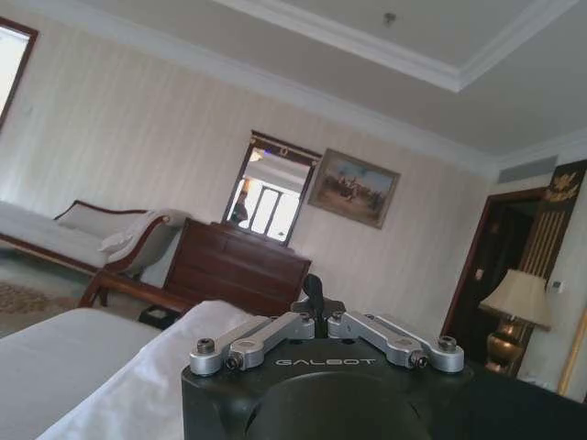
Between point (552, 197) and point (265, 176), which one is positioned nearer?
point (552, 197)

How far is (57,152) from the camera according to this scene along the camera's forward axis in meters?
3.572

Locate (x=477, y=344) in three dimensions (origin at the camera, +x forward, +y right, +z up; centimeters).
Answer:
(353.2, 179.1, -118.0)

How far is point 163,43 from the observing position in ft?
11.919

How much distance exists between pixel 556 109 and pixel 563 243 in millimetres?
966

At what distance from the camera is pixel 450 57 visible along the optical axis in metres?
2.625

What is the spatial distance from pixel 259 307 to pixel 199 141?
1.766 meters

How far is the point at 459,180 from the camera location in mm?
3789

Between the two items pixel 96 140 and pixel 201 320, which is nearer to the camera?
pixel 201 320

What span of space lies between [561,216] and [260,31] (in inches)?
107.67

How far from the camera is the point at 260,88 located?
369.1cm

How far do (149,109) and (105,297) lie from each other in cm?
190.1

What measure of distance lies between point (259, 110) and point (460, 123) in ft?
6.374

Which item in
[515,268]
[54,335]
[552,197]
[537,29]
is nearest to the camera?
[54,335]

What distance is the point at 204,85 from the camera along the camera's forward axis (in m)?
3.663

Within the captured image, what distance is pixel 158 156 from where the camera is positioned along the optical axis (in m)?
3.632

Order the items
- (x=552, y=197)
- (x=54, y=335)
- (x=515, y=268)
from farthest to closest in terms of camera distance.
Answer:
(x=515, y=268)
(x=552, y=197)
(x=54, y=335)

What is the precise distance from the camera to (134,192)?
3614 millimetres

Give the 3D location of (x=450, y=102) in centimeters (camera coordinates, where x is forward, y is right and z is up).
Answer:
(299.7, 129.6, 101.9)

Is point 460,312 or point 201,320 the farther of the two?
point 460,312

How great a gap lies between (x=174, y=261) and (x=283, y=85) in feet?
6.756

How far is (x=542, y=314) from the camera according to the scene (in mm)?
2310

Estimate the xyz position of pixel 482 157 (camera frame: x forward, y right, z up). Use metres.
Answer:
(3.799, 1.981, 0.710)
